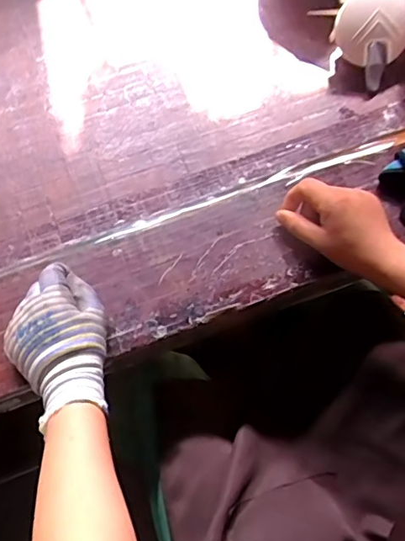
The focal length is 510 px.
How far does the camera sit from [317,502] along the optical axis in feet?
1.813

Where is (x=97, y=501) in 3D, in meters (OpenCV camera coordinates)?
(-0.071, 0.156, 0.343)

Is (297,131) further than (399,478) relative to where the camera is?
Yes

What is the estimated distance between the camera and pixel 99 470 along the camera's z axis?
0.375m

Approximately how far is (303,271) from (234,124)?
0.189 m

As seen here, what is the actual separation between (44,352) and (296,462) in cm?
30.2

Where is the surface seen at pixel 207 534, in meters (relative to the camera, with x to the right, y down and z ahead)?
(0.005, 0.253, 0.497)

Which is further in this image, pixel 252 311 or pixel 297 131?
pixel 297 131

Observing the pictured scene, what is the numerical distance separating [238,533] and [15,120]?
51.6 centimetres

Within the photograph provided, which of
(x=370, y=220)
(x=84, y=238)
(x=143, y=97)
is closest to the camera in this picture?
(x=370, y=220)

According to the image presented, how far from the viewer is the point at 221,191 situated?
0.568m

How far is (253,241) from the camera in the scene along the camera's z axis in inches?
21.64

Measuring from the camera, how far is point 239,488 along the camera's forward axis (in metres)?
0.526

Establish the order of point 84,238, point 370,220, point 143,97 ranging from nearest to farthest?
point 370,220 < point 84,238 < point 143,97

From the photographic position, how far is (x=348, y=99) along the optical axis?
1.968ft

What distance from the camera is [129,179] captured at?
0.574m

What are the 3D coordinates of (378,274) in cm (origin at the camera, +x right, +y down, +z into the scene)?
(16.4, 0.4, 49.5)

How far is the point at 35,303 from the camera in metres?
0.460

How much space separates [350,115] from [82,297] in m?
0.364

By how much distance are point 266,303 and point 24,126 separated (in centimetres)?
35.1

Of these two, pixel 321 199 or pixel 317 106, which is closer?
pixel 321 199

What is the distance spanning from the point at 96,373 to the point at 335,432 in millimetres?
276

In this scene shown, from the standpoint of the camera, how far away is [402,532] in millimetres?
324
